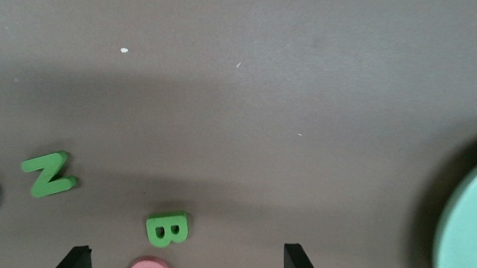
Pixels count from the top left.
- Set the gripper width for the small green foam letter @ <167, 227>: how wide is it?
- 0.030 meters
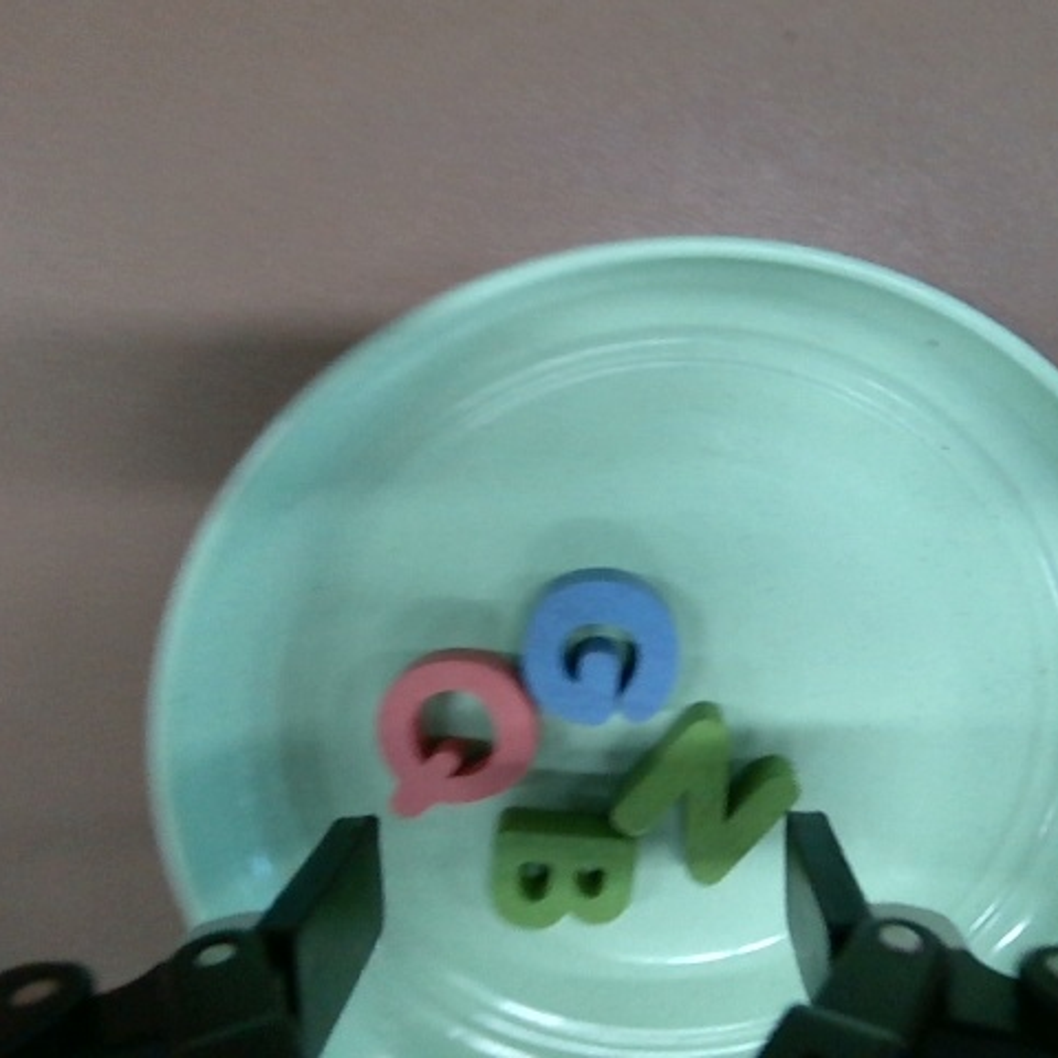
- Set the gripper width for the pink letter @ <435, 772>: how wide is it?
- 0.033 meters
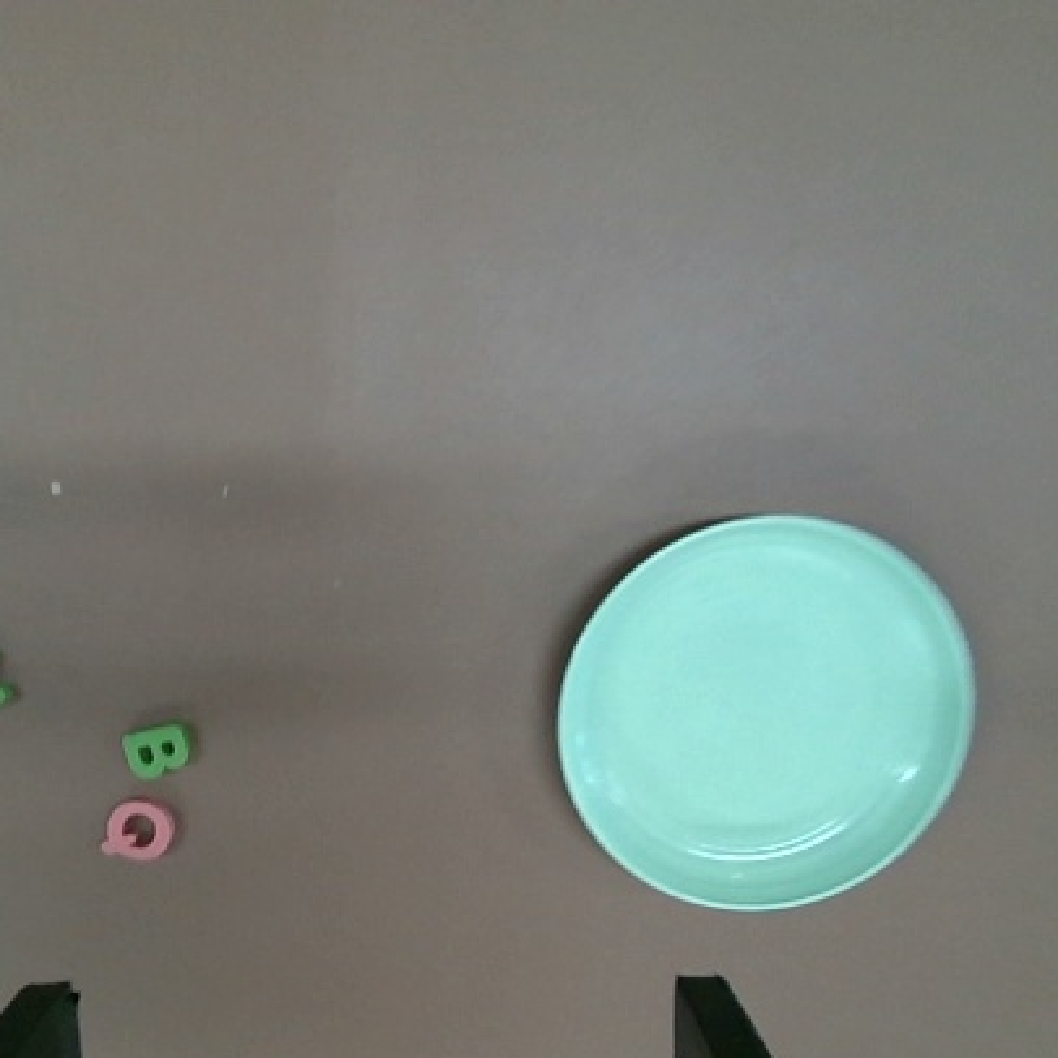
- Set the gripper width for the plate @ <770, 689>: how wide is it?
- 0.199 meters
